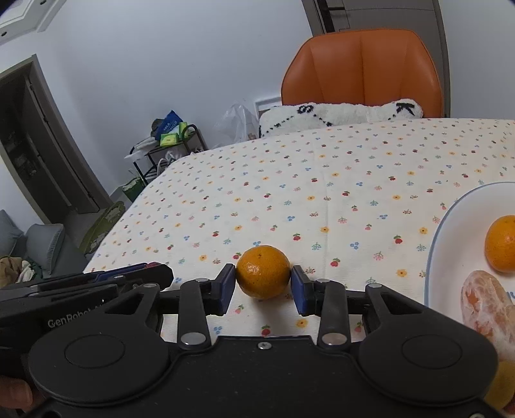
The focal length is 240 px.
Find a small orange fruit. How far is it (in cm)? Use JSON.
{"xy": [263, 267], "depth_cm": 13.5}
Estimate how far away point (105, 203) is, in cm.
226.5
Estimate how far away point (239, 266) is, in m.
0.143
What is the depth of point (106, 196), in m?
2.244
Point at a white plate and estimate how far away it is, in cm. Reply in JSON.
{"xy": [456, 253], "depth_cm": 11.8}
